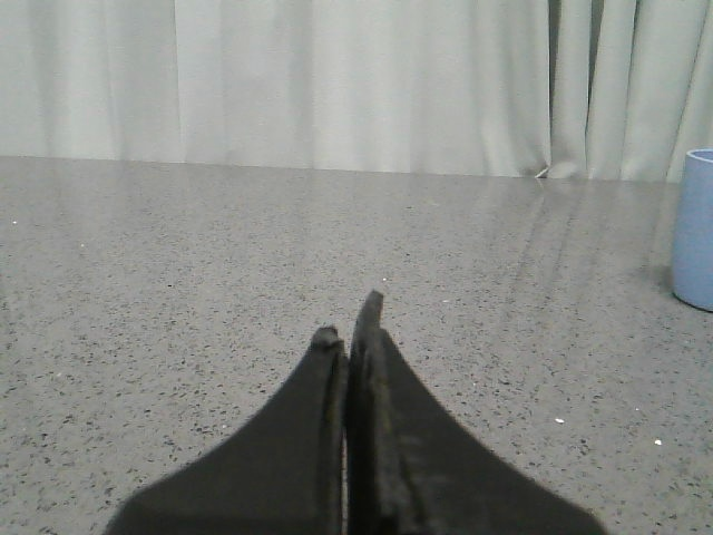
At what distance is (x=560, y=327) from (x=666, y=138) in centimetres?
57.2

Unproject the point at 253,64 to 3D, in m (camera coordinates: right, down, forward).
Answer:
(-0.140, -0.240, 0.736)

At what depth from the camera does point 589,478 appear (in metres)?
0.232

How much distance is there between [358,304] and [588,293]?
0.177m

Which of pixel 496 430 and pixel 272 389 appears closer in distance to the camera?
pixel 496 430

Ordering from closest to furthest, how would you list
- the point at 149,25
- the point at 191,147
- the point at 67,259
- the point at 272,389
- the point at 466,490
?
1. the point at 466,490
2. the point at 272,389
3. the point at 67,259
4. the point at 149,25
5. the point at 191,147

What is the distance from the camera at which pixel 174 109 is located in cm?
75.4

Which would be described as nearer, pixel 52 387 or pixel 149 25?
pixel 52 387

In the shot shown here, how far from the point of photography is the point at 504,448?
24.7 cm

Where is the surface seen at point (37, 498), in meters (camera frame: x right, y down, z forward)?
(-0.122, 0.097, 0.209)

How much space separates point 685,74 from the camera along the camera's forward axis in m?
0.759

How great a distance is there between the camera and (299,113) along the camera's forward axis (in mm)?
765

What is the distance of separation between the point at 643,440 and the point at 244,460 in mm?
248

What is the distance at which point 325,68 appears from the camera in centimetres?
74.7

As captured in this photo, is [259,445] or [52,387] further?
[52,387]

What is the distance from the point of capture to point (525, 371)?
1.008 feet

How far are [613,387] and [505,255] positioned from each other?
0.651 feet

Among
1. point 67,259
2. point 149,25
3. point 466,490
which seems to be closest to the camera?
point 466,490

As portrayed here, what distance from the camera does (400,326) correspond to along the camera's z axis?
0.352m

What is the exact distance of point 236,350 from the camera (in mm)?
314

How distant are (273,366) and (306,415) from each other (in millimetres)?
227

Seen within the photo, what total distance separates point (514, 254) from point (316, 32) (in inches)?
16.68

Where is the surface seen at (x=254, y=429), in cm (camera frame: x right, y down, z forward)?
(-1.4, 2.6, 7.7)
